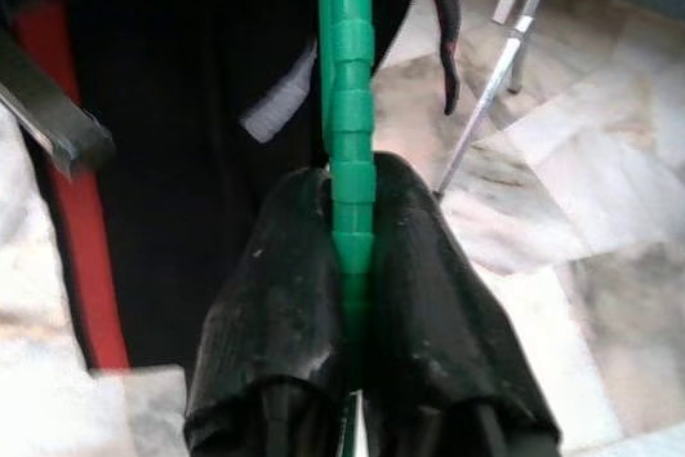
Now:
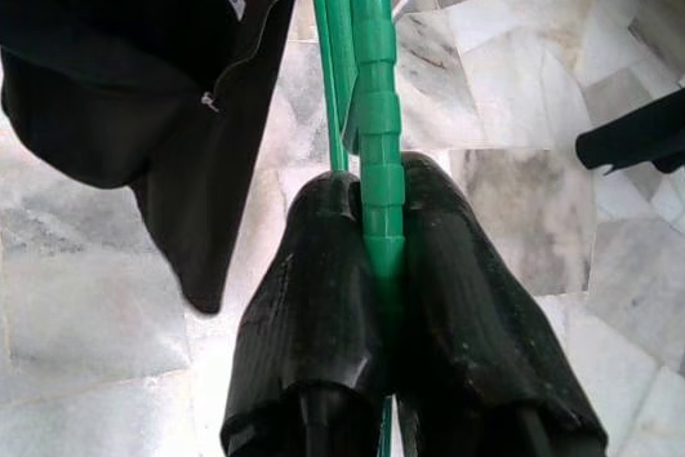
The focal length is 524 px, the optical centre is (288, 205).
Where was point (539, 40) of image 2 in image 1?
[609, 135]
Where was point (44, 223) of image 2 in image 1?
[172, 424]
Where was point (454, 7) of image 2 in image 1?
[512, 126]
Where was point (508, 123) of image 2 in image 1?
[607, 223]
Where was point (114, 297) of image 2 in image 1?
out of view
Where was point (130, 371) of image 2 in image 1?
out of view
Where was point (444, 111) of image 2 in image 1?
[534, 227]
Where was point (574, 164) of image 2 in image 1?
out of view
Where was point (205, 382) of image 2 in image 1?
out of view
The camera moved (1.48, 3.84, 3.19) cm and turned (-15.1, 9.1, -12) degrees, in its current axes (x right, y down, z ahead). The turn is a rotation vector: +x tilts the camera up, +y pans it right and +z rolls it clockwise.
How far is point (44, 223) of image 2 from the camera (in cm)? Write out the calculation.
In image 1: (172, 424)
Lens distortion: small
With the camera's turn undone = (172, 424) rotated by (15.1, -9.1, 12) degrees = (63, 246)
Shift in y = 246 - 223 = 23 px
Pixels from centre = 246 - 205 = 41 px
Depth = (focal length × move down - pixels from centre × move ahead) / shift = (524 × 3.84 - 41 × 3.19) / 23 = (2012.16 - 130.79) / 23 = 1881.37 / 23 = 81.8 cm
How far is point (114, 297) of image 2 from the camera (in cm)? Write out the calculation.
In image 1: out of view, so can't triangulate
Estimated depth ≈ 79.9 cm
